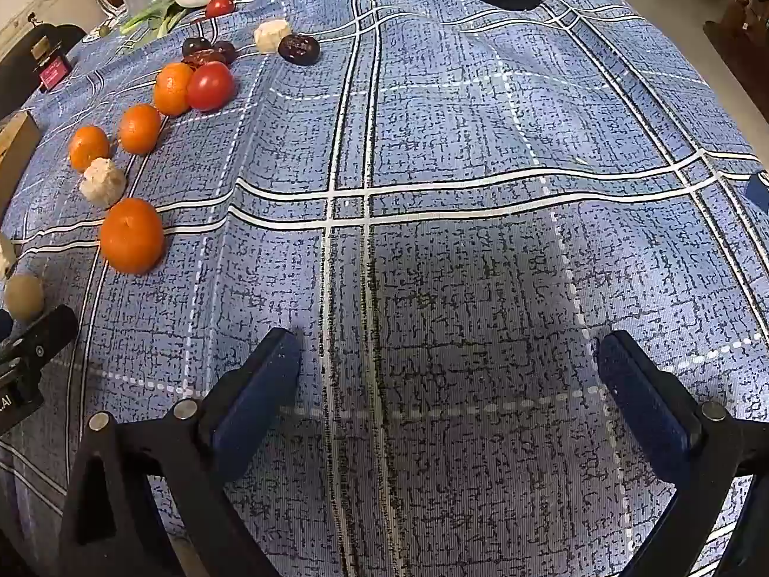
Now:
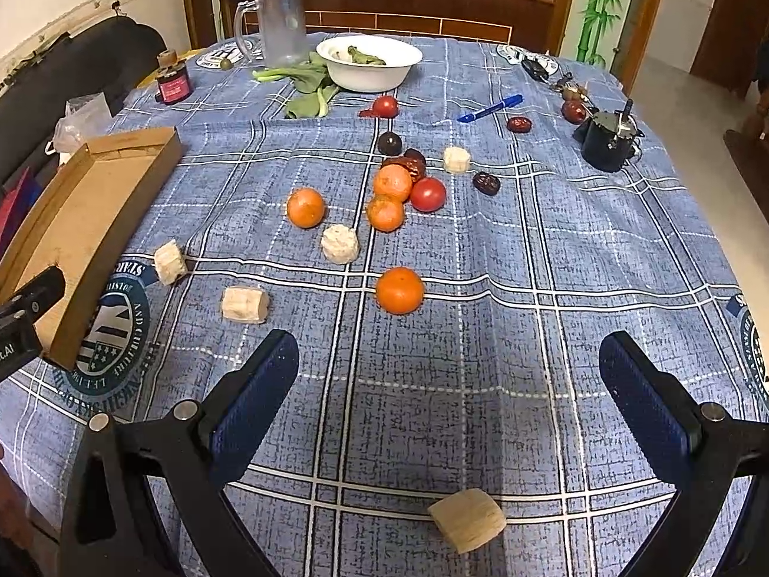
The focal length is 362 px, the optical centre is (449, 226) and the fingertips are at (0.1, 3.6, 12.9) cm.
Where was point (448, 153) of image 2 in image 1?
[259, 29]
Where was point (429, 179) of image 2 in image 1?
[210, 65]
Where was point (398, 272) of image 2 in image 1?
[122, 206]
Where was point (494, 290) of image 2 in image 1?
[249, 203]
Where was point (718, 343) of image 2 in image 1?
[740, 269]
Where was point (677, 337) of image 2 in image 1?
[648, 265]
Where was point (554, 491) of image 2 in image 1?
out of view
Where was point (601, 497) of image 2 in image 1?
out of view
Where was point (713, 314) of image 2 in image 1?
[723, 208]
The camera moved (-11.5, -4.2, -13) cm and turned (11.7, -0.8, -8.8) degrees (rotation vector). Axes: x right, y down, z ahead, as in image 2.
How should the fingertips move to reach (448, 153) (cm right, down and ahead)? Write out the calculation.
Match in image 1: (259, 29)
Lens distortion: too large to triangulate
Depth ≈ 36.7 cm
Right of the camera = (x - centre x) · depth / focal length = (448 - 449) · 36.7 / 362 = -0.1 cm
Down from the camera = (y - centre y) · depth / focal length = (153 - 226) · 36.7 / 362 = -7.4 cm
Offset = (right, down, depth) - fingertips = (-0.1, -7.4, 36.7) - (0.1, 3.6, 12.9) = (-0.2, -11.0, 23.8) cm
Between the fingers? no
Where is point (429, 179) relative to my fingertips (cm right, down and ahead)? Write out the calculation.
Match in image 1: (210, 65)
Lens distortion: too large to triangulate
Depth ≈ 31.9 cm
Right of the camera = (x - centre x) · depth / focal length = (429 - 449) · 31.9 / 362 = -1.8 cm
Down from the camera = (y - centre y) · depth / focal length = (179 - 226) · 31.9 / 362 = -4.1 cm
Offset = (right, down, depth) - fingertips = (-1.8, -4.1, 31.9) - (0.1, 3.6, 12.9) = (-1.9, -7.7, 19.0) cm
Between the fingers? no
